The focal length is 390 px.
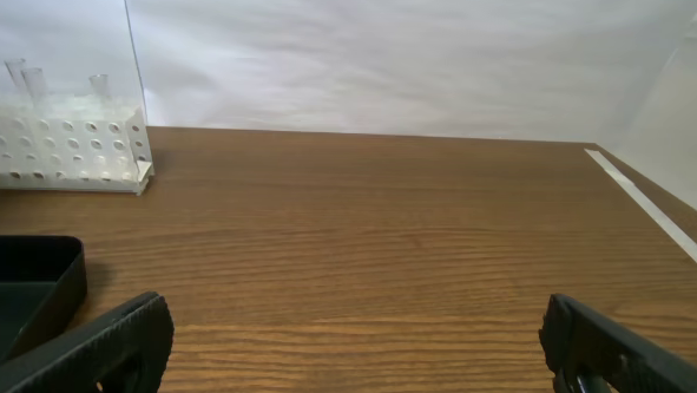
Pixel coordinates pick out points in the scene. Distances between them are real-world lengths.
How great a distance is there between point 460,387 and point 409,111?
1.474ft

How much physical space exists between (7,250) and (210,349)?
0.181 metres

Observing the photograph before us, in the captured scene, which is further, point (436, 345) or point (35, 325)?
point (436, 345)

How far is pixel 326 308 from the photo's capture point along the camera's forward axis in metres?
0.326

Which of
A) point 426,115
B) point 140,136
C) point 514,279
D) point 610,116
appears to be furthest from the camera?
point 610,116

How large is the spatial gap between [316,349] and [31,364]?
24.5 centimetres

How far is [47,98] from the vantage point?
42.2 cm

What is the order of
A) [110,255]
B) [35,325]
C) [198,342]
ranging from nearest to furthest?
[35,325] < [198,342] < [110,255]

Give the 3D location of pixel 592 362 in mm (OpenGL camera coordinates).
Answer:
(49, -34, -76)

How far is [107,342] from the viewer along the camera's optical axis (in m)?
0.078

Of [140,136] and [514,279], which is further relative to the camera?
[140,136]

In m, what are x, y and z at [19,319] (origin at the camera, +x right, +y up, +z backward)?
(-0.246, -0.092, -0.290)

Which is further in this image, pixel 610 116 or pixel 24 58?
pixel 610 116

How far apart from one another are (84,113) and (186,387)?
308 millimetres

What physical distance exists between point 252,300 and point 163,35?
40.3 centimetres

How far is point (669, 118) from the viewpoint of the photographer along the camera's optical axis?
62.7 centimetres

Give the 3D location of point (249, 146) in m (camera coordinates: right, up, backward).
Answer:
(-0.144, 0.072, -0.567)

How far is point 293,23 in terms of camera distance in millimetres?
536

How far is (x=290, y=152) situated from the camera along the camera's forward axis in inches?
22.21

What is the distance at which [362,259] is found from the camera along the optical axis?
0.383 meters

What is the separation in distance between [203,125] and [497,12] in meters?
0.470

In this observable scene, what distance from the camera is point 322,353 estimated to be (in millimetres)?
288

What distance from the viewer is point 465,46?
57.9cm
